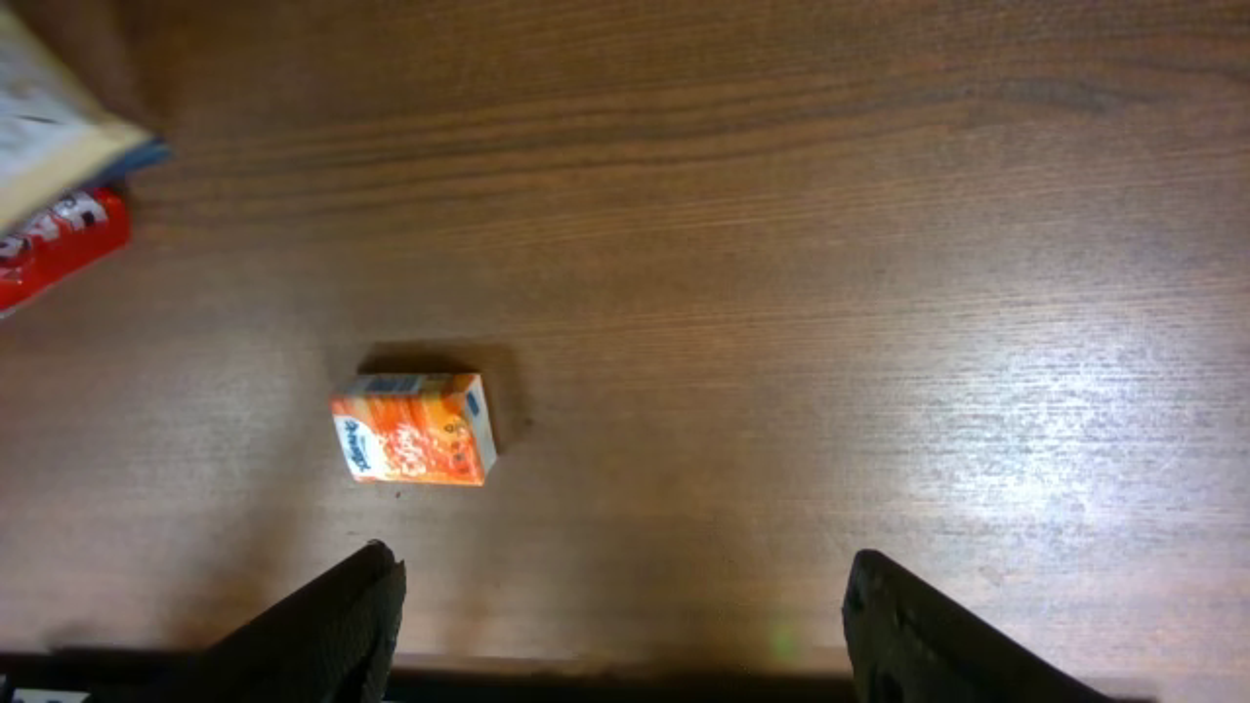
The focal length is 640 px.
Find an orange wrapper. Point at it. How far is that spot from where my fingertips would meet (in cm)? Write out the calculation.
Where the fingertips would meet: at (618, 582), depth ≈ 9.5 cm
Orange wrapper: at (411, 418), depth ≈ 30.7 cm
Forward = object depth - fingertip depth = 30.7 - 9.5 = 21.2 cm
Right of the fingertips ≈ -10.1 cm
Down from the fingertips ≈ -0.1 cm
Straight-line distance = √(forward² + right² + down²) = √(21.2² + (-10.1)² + (-0.1)²) = 23.5 cm
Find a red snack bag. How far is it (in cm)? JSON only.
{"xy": [75, 231], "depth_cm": 29.4}
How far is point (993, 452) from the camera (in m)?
0.289
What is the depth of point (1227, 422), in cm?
26.4
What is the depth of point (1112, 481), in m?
0.285
